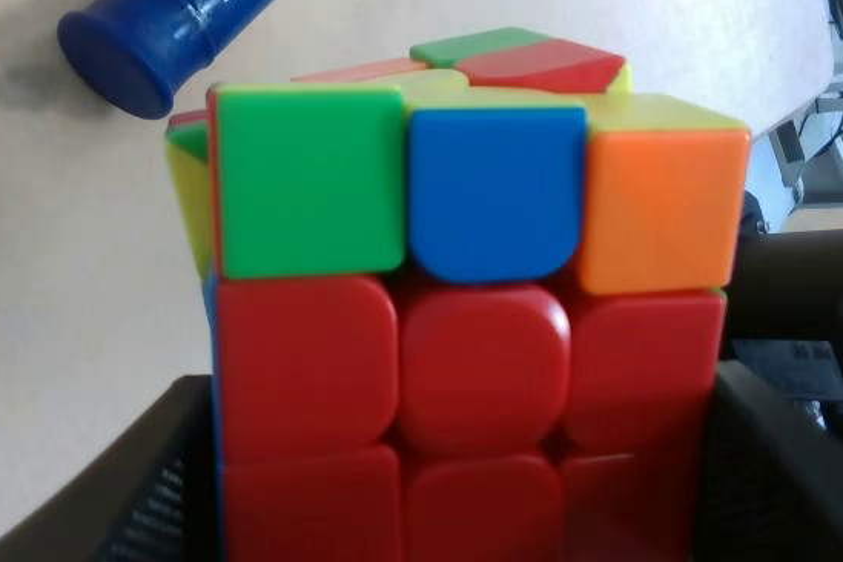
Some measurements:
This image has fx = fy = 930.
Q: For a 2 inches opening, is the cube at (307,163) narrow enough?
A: Yep.
